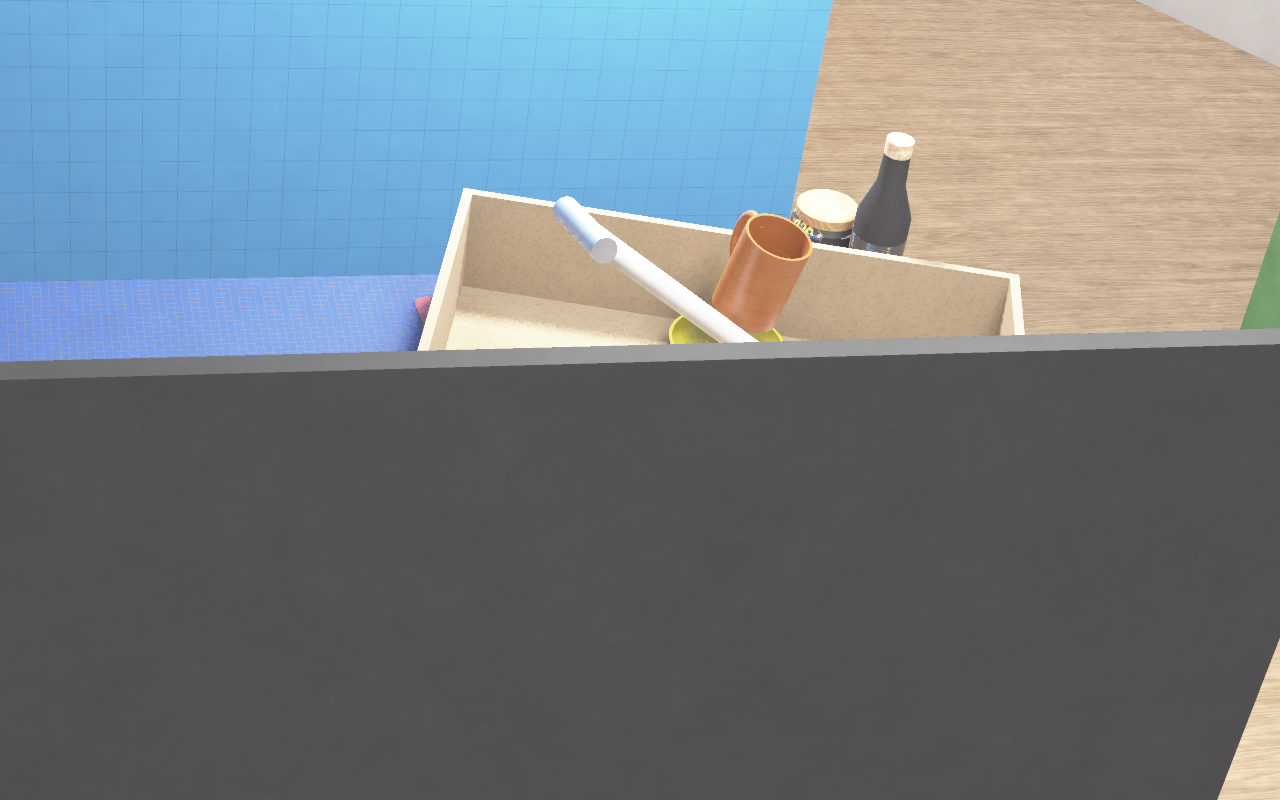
### Guess how far the hammer near (644, 272) is from the lens. I need it in feet. Roughly is fine. Digits only.
8

### Guess how far the mug near (761, 270) is from the lens. I need it in feet. Roughly is fine. Digits only.
8

### What's the camera's distance to pixel (823, 269), in feet? Roughly is fine. Digits only.
8

### How far away from the viewer does pixel (54, 684) sit, in feet? Roughly is fine. Digits only.
5

### In this picture, how far from the camera is pixel (999, 328), in feet? Roughly is fine. Digits only.
8

### Compute the depth of pixel (606, 248) in camera coordinates. I need it in feet. Roughly is fine. Digits only.
7

### Which is closer: pixel (805, 691), pixel (727, 258)?
pixel (805, 691)

